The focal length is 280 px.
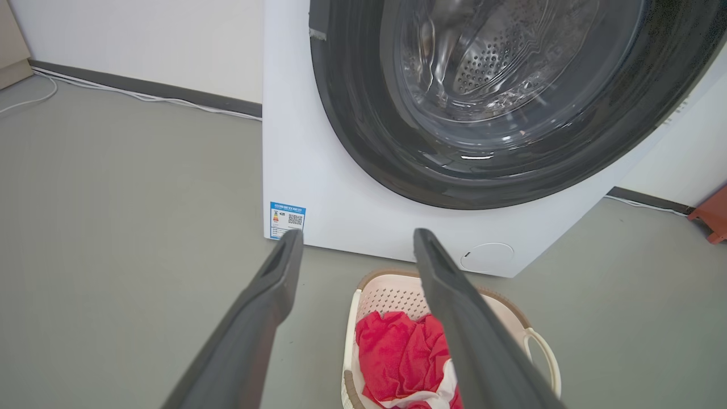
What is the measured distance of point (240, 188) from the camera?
30.90 inches

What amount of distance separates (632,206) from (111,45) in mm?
2352

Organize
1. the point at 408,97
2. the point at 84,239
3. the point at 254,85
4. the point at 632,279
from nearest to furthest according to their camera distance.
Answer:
the point at 408,97
the point at 84,239
the point at 632,279
the point at 254,85

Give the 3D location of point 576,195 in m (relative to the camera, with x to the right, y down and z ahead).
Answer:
(0.387, -0.040, 0.502)

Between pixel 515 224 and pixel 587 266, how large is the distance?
21.58 inches

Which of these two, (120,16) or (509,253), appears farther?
(120,16)

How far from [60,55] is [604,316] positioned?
211.3 cm

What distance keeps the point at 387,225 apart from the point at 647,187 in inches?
54.77

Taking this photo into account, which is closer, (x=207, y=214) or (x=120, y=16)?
(x=207, y=214)

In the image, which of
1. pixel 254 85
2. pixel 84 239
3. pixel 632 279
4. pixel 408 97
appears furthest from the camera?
pixel 254 85

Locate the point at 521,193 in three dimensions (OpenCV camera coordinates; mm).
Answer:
(271, -40, 480)

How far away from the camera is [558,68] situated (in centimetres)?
40.4

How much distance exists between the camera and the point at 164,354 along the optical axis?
453 mm

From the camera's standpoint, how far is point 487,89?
43.1cm

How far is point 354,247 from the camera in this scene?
64.1 centimetres

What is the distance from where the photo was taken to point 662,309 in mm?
818

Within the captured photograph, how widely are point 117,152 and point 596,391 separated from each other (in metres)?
1.35

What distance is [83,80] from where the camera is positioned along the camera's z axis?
1.00m

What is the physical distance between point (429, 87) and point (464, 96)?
0.197 ft

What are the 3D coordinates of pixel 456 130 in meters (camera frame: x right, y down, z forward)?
(0.148, -0.139, 0.449)

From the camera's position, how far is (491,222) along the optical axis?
21.97 inches

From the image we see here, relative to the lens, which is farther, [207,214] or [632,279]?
[632,279]

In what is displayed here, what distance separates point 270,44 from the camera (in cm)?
35.5
